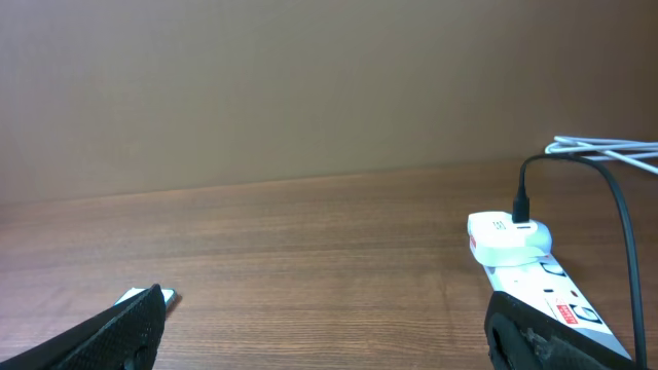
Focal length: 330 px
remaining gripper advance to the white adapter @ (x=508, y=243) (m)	0.187
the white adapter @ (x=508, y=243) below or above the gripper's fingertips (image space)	above
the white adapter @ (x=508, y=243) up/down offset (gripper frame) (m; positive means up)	-0.107
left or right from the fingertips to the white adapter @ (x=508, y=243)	right
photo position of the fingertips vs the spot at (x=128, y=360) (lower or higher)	higher
